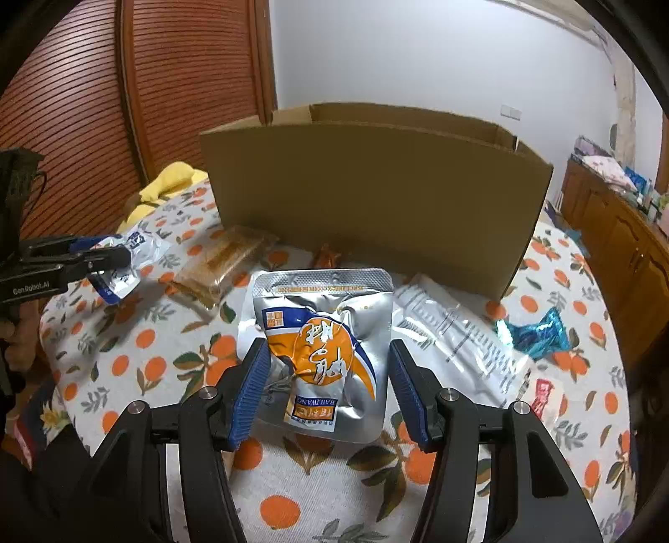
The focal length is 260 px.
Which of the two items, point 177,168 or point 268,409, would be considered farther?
point 177,168

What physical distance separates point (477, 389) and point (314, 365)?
9.8cm

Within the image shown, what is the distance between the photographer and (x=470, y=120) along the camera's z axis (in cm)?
27.1

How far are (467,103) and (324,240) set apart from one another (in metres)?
1.981

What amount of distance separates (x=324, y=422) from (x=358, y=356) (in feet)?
0.111

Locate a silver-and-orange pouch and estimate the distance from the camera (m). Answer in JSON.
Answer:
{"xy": [322, 351], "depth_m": 0.107}

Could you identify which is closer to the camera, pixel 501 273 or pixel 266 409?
pixel 266 409

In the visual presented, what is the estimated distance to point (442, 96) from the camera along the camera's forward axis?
141.7 cm

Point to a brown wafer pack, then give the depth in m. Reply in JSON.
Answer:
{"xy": [224, 263], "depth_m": 0.214}

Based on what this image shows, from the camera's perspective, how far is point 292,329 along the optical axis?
0.112 metres

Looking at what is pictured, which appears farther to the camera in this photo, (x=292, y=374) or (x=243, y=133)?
(x=243, y=133)

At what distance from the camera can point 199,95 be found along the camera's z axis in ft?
2.403

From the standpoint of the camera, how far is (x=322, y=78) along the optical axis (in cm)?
164.2

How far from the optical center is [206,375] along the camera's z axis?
15.2 centimetres

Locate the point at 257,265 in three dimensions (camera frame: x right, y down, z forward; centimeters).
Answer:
(-6.7, -1.1, 24.0)

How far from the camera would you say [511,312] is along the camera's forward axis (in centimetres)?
17.6

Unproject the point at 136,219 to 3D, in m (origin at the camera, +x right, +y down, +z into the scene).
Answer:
(-0.454, -0.137, 0.481)

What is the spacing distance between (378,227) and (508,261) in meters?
0.107

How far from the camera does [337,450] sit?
0.116 m

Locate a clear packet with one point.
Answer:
[456, 338]

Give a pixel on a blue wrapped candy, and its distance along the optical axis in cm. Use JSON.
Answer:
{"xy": [537, 332], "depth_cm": 13.8}
